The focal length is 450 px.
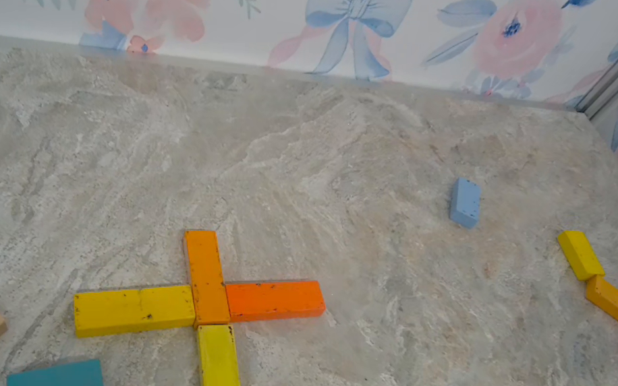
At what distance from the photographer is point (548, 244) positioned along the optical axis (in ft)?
1.93

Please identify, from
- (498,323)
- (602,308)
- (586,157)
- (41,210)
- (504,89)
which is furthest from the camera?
(504,89)

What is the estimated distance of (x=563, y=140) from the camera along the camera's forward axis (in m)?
0.76

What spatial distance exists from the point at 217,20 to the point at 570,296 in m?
0.51

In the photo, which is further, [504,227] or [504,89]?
[504,89]

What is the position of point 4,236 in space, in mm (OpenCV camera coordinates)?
(-245, 33, 344)

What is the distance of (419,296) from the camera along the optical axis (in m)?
0.46

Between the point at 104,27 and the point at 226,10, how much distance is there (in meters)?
0.14

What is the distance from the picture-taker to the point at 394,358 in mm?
403

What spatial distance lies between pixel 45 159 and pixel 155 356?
0.20 metres

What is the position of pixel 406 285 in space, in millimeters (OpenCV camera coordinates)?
(98, 91, 462)

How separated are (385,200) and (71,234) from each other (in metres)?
0.33

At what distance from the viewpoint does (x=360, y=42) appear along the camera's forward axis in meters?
0.66

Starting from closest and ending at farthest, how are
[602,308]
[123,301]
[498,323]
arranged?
[123,301] < [498,323] < [602,308]

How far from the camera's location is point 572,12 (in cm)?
73.4

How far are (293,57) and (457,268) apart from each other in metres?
0.34

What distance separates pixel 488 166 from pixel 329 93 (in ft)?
0.76

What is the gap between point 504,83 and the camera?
2.610 ft

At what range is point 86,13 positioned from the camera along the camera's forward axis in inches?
20.58

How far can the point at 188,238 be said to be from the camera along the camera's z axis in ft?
1.28

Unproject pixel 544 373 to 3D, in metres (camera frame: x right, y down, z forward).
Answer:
(0.235, 0.172, 0.455)

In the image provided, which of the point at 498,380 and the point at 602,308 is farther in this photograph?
the point at 602,308

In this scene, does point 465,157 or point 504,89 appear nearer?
point 465,157
